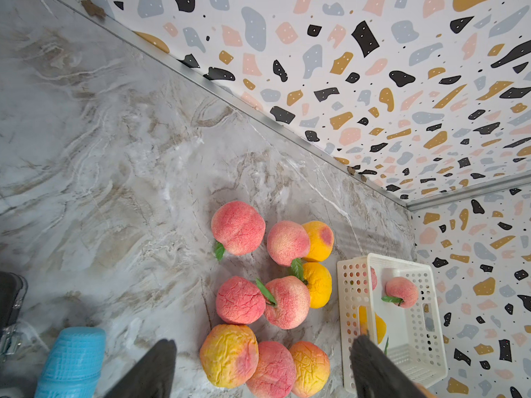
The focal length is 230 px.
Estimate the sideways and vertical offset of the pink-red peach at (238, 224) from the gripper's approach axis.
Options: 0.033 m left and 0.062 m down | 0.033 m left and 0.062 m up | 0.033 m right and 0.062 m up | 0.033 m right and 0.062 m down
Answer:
0.033 m left and 0.062 m down
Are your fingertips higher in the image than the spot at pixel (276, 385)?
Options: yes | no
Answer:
yes
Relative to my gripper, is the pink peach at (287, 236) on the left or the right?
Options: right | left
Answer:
right
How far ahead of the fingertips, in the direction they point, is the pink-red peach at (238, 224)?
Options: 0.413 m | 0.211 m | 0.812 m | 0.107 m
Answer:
0.211 m
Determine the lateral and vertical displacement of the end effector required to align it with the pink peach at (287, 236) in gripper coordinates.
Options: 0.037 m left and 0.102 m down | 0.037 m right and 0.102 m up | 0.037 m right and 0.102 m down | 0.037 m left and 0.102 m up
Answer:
0.037 m right and 0.102 m down
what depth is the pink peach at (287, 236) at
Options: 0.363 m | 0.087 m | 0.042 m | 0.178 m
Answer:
0.363 m
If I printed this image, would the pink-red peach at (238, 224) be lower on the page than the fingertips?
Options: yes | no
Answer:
no
